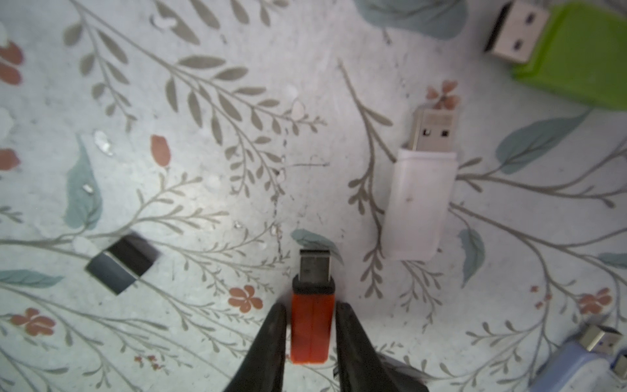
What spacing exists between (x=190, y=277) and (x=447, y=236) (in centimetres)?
10.5

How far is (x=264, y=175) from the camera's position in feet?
0.250

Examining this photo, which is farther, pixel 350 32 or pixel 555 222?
pixel 555 222

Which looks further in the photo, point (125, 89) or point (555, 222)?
point (555, 222)

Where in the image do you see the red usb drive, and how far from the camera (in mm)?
[310, 325], 92 mm

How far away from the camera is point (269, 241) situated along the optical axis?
0.278 ft

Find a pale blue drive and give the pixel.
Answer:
(572, 362)

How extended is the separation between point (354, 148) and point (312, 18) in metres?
0.038

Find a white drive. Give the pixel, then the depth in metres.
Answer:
(419, 204), 0.074 metres

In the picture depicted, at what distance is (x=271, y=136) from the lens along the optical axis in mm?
72

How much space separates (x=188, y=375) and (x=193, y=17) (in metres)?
0.140

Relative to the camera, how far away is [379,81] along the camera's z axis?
0.068 metres

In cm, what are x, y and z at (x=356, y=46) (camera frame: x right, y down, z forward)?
(1.4, -4.0, 6.5)

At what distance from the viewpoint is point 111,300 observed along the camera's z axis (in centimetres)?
9.0

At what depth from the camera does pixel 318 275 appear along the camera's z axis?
87 mm

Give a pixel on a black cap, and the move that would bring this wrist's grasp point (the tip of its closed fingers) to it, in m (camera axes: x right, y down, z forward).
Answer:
[121, 268], offset (-0.068, -0.025, -0.017)

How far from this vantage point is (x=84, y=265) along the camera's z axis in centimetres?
8.4

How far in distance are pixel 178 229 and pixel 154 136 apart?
32mm

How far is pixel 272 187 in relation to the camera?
78mm

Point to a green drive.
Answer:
[576,57]

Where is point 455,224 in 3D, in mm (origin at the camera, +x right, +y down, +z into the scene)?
(57, 12, 87)
